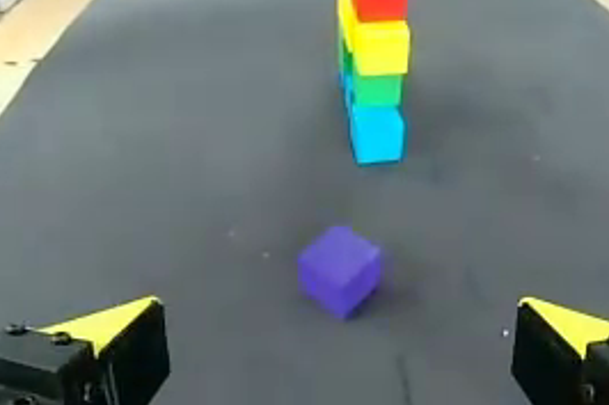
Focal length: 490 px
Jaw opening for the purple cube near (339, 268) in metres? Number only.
0.039

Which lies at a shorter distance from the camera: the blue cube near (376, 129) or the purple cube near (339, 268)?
purple cube

